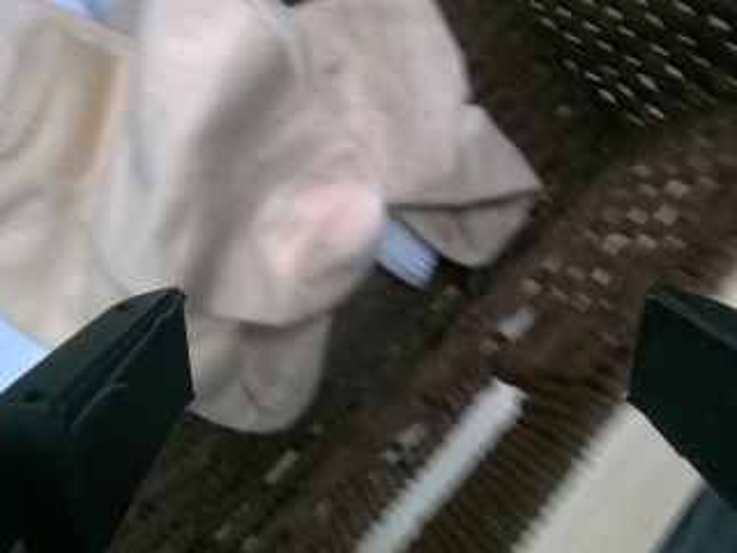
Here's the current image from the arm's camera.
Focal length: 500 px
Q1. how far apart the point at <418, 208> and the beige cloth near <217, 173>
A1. 76 mm.

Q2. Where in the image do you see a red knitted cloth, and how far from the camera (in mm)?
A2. I don't see a red knitted cloth.

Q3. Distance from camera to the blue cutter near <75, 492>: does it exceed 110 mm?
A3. I can't find the blue cutter in this picture.

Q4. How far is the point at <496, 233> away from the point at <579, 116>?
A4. 83 mm.

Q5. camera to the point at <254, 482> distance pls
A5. 190 mm.

